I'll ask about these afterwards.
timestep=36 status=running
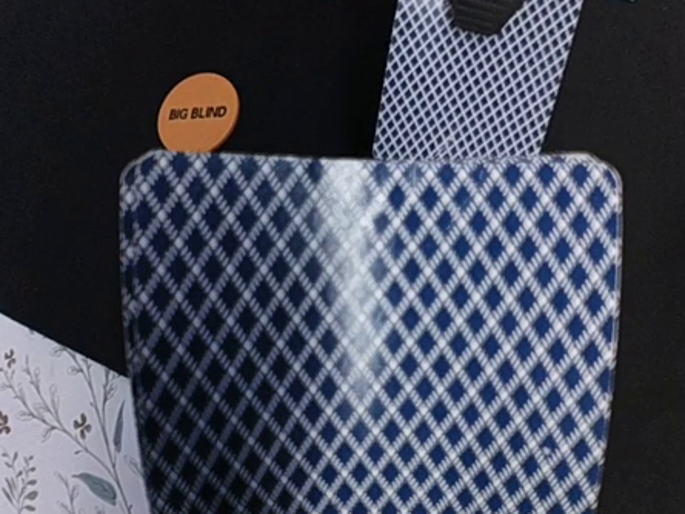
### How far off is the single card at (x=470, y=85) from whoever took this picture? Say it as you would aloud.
Seventeen centimetres.

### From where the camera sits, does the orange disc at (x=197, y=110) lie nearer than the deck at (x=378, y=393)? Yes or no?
No.

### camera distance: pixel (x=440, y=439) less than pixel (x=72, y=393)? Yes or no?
Yes.

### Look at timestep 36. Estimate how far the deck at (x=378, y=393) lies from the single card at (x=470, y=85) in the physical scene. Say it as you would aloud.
Fourteen centimetres.

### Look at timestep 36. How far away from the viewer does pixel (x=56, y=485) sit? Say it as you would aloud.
Twenty-seven centimetres.

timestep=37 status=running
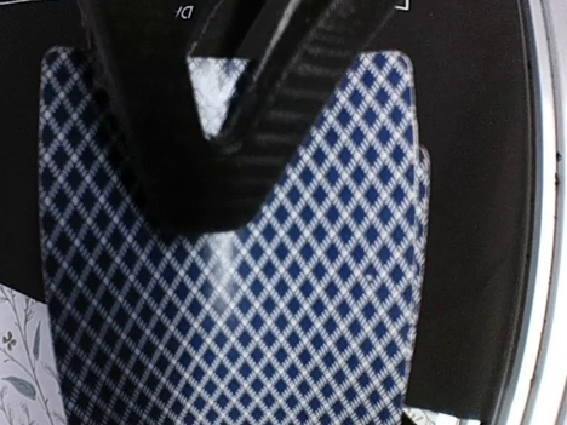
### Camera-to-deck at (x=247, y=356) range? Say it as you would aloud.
Six centimetres.

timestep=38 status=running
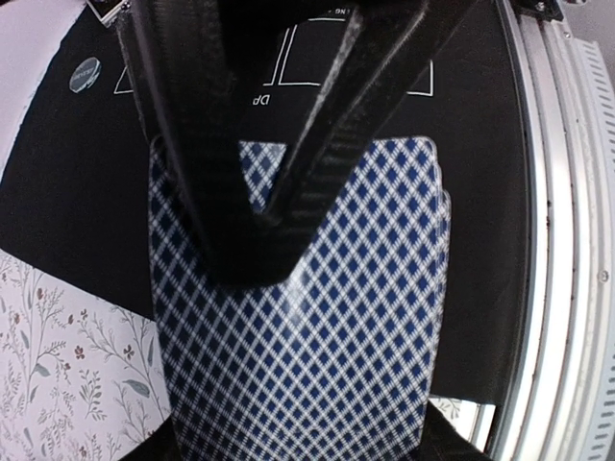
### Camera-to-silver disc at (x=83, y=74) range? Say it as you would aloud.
Thirty-seven centimetres.

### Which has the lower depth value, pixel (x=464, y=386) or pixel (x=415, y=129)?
Pixel (x=464, y=386).

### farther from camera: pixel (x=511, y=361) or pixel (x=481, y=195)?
Pixel (x=481, y=195).

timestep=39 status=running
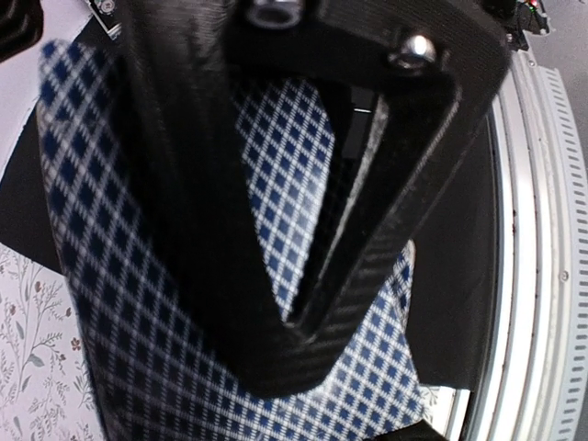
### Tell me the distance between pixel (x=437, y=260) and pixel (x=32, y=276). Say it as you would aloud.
Forty-eight centimetres.

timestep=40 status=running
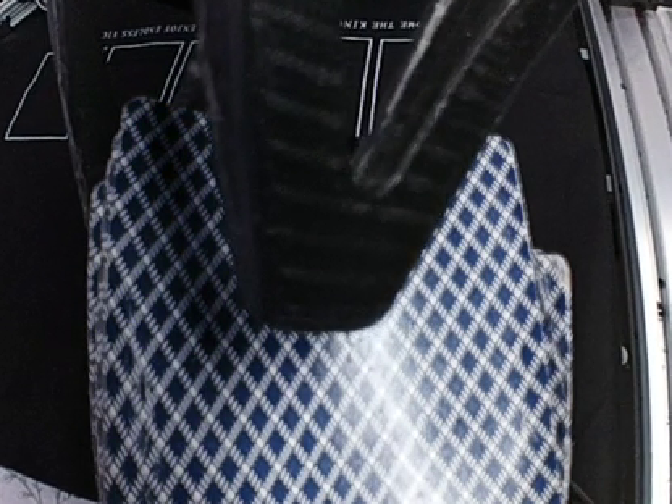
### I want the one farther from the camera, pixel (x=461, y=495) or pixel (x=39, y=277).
Pixel (x=39, y=277).

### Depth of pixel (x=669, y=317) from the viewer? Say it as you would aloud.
Twenty-eight centimetres.

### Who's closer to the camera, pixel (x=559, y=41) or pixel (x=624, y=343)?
Pixel (x=624, y=343).

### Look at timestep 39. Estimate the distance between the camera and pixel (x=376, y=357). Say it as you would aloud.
Seven centimetres.

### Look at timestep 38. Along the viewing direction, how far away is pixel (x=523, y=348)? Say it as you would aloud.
Twenty-one centimetres.

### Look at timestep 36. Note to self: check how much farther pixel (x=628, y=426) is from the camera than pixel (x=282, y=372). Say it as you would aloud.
Thirteen centimetres.

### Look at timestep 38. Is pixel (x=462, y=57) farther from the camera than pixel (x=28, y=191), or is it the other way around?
Pixel (x=28, y=191).

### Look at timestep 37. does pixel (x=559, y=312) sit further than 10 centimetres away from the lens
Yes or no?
Yes.

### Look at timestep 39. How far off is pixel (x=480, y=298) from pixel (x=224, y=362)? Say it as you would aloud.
Twenty-four centimetres.

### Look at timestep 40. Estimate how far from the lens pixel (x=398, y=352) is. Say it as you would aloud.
Seven centimetres.

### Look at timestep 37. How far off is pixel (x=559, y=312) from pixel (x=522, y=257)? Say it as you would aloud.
Five centimetres.

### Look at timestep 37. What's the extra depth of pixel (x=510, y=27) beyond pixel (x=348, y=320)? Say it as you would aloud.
Seventeen centimetres.

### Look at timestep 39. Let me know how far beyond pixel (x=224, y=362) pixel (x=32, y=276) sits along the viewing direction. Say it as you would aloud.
Twenty-six centimetres.

